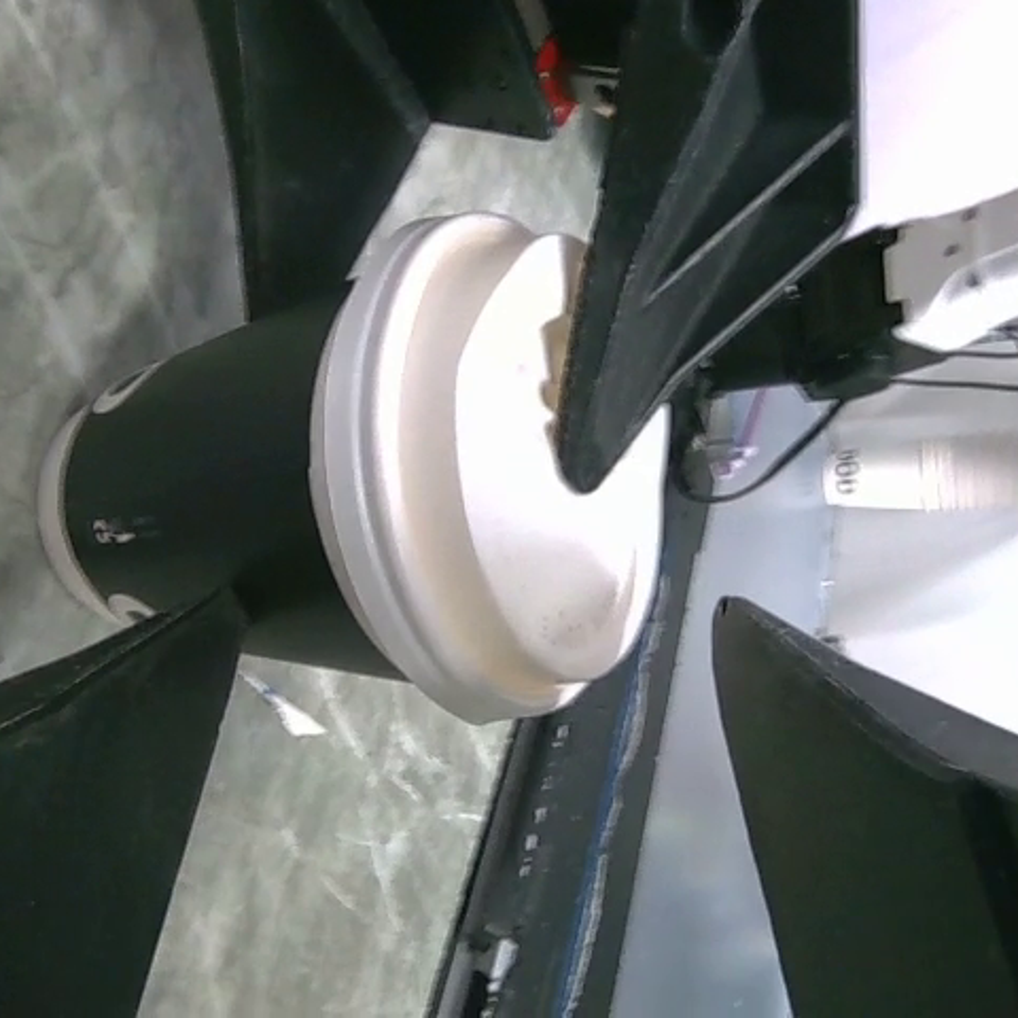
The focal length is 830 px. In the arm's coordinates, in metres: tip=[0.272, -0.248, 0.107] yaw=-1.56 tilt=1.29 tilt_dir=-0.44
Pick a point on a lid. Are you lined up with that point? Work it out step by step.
Lid: at (495, 582)
Spot straight below the gripper: (471, 612)
Error right in the picture ≈ -0.017 m (as if seen from straight overhead; perspective puts the point's pixel right of the landing spot)
Error up in the picture ≈ 0.003 m
Picture right, in the arm's axes = (cos(yaw), sin(yaw)) = (cos(-1.56), sin(-1.56)) = (0.011, -1.000)
Picture up, in the arm's axes = (-sin(yaw), cos(yaw)) = (1.000, 0.011)
Move = error right × picture right + error up × picture up = -0.017 × (0.011, -1.000) + 0.003 × (1.000, 0.011) = (0.003, 0.017) m
Target = tip + move = (0.272, -0.248) + (0.003, 0.017) = (0.275, -0.231) m
Length of the move = √(0.003² + 0.017²) = 0.017 m
Lined up (within 0.02 m)? 0.017 < 0.02, so yes
